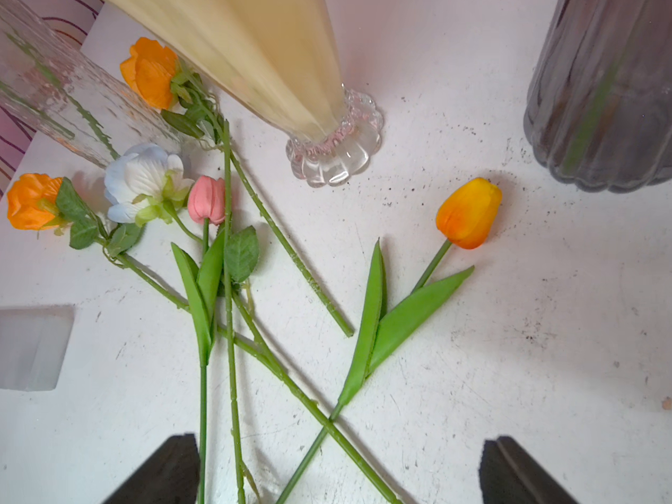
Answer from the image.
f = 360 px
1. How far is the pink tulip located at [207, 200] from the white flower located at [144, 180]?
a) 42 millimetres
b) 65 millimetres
b
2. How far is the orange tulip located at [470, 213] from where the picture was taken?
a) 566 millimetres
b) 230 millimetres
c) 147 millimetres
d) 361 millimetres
b
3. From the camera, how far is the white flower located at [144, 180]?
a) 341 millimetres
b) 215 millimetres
a
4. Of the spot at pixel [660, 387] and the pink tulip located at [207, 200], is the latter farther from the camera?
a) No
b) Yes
b
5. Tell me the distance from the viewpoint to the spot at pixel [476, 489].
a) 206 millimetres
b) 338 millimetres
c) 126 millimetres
a
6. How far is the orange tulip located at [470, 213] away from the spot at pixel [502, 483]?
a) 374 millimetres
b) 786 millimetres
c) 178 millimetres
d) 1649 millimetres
c
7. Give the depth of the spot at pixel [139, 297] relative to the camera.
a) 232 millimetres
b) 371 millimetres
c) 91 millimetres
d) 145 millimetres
b
